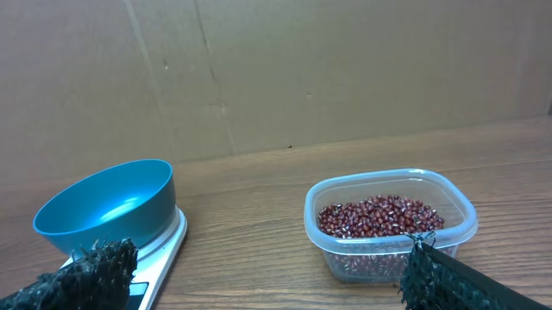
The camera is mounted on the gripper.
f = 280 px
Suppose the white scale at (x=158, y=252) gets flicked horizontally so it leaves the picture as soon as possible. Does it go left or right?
left

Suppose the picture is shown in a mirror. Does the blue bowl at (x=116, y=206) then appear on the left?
no

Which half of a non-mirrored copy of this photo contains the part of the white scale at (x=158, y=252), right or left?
left

